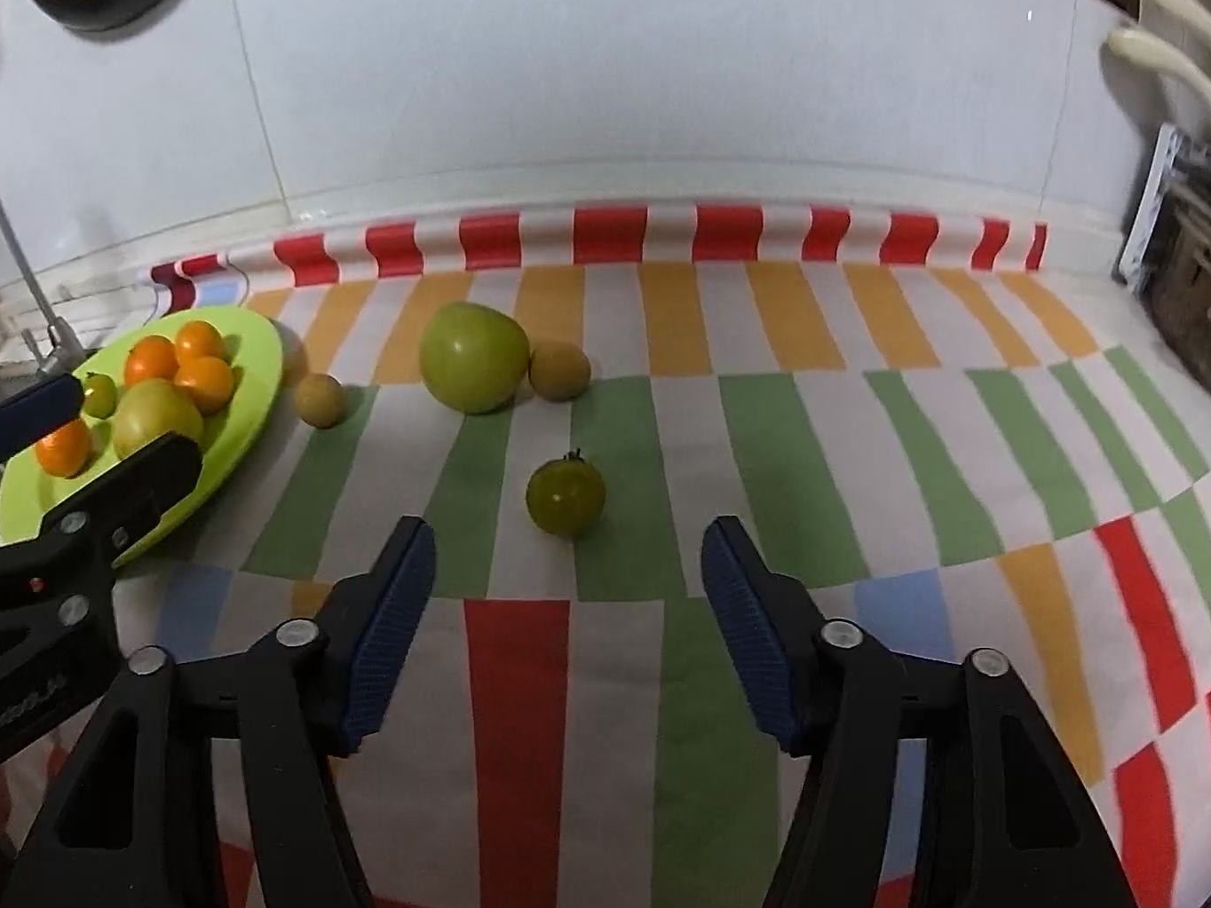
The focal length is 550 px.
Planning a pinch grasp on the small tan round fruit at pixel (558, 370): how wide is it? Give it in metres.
0.028 m
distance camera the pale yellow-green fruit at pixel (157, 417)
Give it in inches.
7.8 in
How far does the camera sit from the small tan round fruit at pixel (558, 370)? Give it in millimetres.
239 mm
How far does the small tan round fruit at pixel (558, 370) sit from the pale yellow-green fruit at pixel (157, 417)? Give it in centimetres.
18.8 cm
